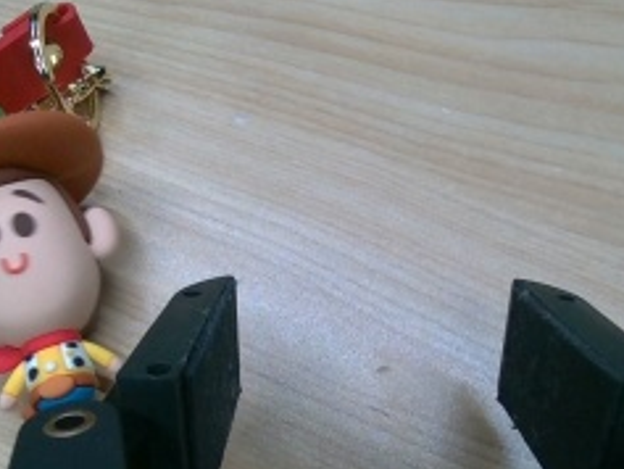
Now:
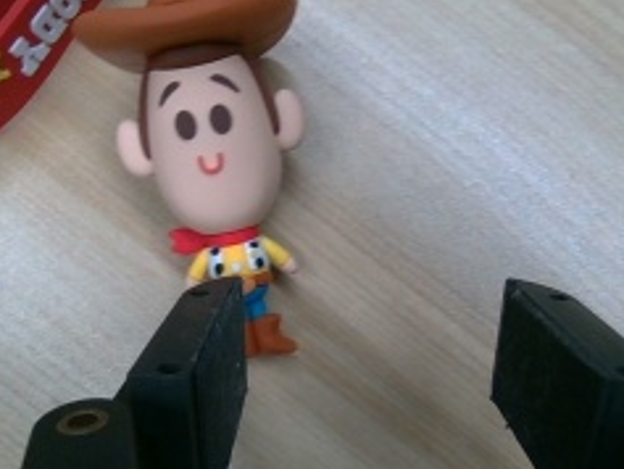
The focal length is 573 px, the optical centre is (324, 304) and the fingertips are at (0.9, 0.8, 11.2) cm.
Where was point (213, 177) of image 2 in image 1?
[18, 277]
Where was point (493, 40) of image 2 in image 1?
[292, 158]
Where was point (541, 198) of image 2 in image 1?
[361, 265]
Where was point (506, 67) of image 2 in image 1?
[308, 174]
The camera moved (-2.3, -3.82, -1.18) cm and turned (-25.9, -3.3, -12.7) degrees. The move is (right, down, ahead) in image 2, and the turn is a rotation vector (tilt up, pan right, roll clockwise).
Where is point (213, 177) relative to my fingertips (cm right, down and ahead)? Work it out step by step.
In image 1: (18, 277)
Lens distortion: small
Without the rotation = (18, 277) rotated by (25.9, 3.3, 12.7) degrees = (59, -79)
Shift in y = -79 - 177 = -256 px
Pixels from centre = -79 - 304 = -383 px
Depth = (focal length * move down - pixels from centre * move ahead) / shift = (573 * (-3.82) - (-383) * (-1.18)) / (-256) = (-2188.86 - 451.94) / (-256) = -2640.8 / (-256) = 10.3 cm
Right of the camera = (x - centre x) * depth / focal length = (213 - 324) * 10.3 / 573 = -2.0 cm
Down from the camera = (y - centre y) * depth / focal length = (177 - 304) * 10.3 / 573 = -2.3 cm
Offset = (right, down, depth) - fingertips = (-2.0, -2.3, 10.3) - (0.9, 0.8, 11.2) = (-2.9, -3.1, -0.9) cm
Between the fingers? no
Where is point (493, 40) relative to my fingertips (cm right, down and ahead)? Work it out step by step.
In image 1: (292, 158)
Lens distortion: small
Without the rotation = (292, 158) rotated by (25.9, 3.3, 12.7) degrees = (397, -178)
Shift in y = -178 - 40 = -218 px
Pixels from centre = -178 - 304 = -482 px
Depth = (focal length * move down - pixels from centre * move ahead) / shift = (573 * (-3.82) - (-482) * (-1.18)) / (-218) = (-2188.86 - 568.76) / (-218) = -2757.62 / (-218) = 12.6 cm
Right of the camera = (x - centre x) * depth / focal length = (493 - 324) * 12.6 / 573 = 3.7 cm
Down from the camera = (y - centre y) * depth / focal length = (40 - 304) * 12.6 / 573 = -5.8 cm
Offset = (right, down, depth) - fingertips = (3.7, -5.8, 12.6) - (0.9, 0.8, 11.2) = (2.8, -6.6, 1.4) cm
Between the fingers? no
